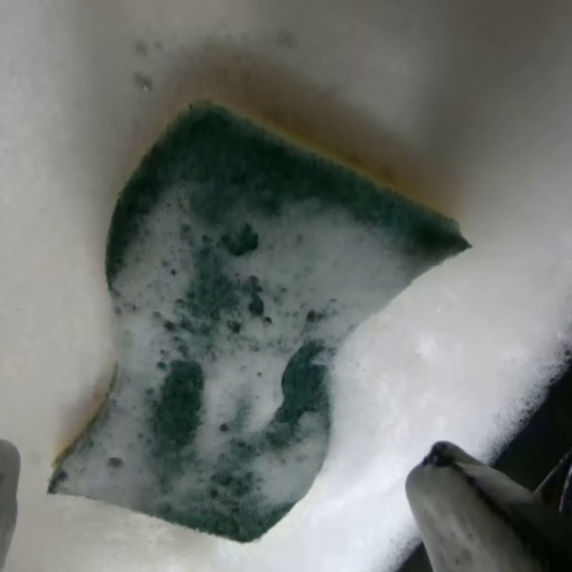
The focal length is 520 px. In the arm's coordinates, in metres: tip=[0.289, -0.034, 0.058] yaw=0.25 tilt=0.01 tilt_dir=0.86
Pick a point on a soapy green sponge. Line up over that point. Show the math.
Soapy green sponge: at (243, 318)
Going straight down, the gripper lands at: (208, 351)
Error right in the picture: about 0.009 m
Error up in the picture: about 0.010 m
Picture right, in the arm's axes = (cos(yaw), sin(yaw)) = (cos(0.25), sin(0.25)) = (0.969, 0.247)
Picture up, in the arm's axes = (-sin(yaw), cos(yaw)) = (-0.247, 0.969)
Move = error right * picture right + error up * picture up = 0.009 * (0.969, 0.247) + 0.010 * (-0.247, 0.969) = (0.006, 0.012) m
Goal = tip + move = (0.289, -0.034) + (0.006, 0.012) = (0.295, -0.022) m
Length of the move = sqrt(0.006^2 + 0.012^2) = 0.013 m
Lined up before moving (within 0.02 m)? 0.013 < 0.02, so yes
